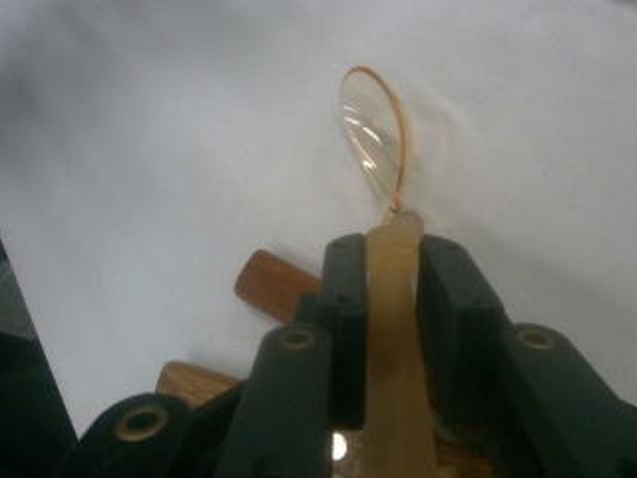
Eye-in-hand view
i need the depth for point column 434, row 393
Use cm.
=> Roughly 7.7 cm from the viewpoint.
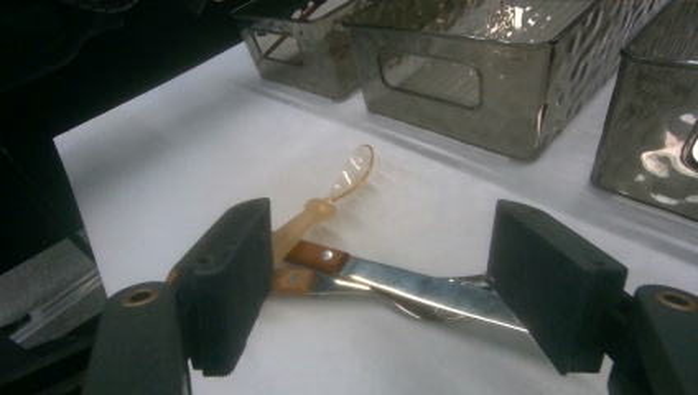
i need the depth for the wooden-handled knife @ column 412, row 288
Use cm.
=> Roughly 17.1 cm from the viewpoint.
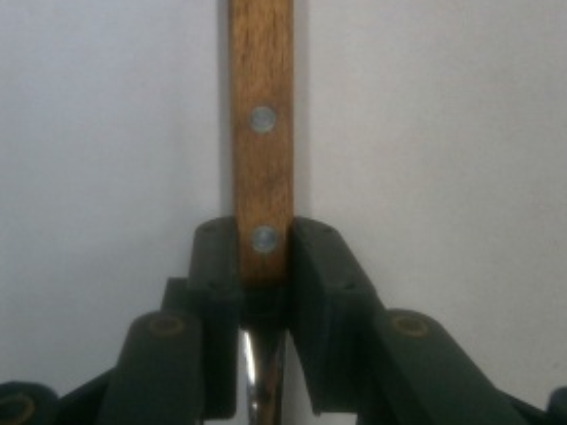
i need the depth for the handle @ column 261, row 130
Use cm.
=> Roughly 8.7 cm from the viewpoint.
